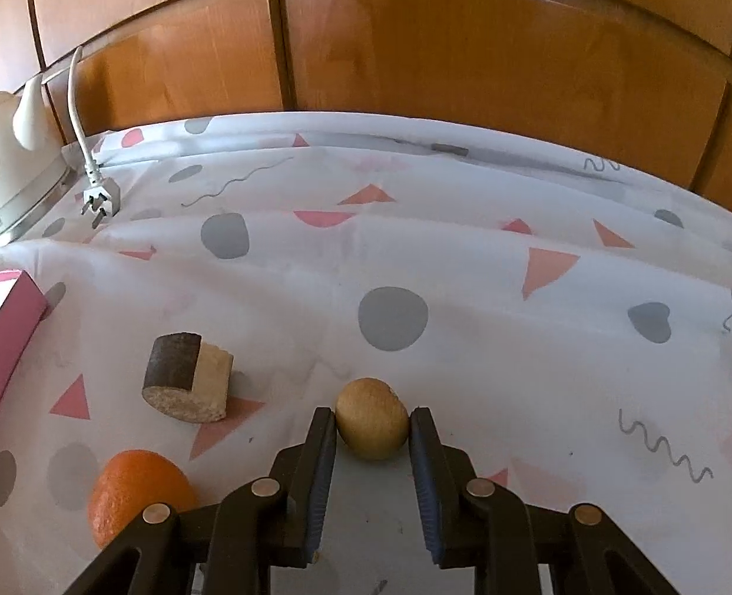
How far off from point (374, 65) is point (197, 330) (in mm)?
237

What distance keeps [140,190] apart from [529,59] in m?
0.33

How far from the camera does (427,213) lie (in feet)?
0.68

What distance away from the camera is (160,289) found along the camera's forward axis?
0.554ft

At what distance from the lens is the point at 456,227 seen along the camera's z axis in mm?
162

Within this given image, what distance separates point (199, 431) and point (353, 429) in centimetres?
6.4

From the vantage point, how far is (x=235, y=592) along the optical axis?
0.142 feet

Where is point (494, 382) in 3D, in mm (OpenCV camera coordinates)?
(51, 33, 135)

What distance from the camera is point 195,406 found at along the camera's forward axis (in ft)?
0.37

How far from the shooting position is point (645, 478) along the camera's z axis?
3.92 inches

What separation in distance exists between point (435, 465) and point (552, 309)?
0.349 feet

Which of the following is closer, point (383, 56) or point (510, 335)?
point (510, 335)

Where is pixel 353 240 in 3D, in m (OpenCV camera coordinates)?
(-0.006, -0.026, 0.167)

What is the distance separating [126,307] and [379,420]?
0.15 m

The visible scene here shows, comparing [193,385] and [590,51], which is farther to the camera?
[590,51]

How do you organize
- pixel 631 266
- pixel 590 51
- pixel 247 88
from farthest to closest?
pixel 247 88 > pixel 590 51 > pixel 631 266

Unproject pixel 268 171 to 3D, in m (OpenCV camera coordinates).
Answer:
(-0.071, -0.092, 0.245)

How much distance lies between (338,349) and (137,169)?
297 millimetres

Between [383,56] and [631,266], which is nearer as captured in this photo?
[631,266]

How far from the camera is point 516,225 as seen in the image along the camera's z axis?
0.661ft

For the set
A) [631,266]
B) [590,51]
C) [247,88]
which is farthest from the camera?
[247,88]

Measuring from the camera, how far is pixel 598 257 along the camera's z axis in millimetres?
147

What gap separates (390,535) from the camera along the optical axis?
3.89 inches
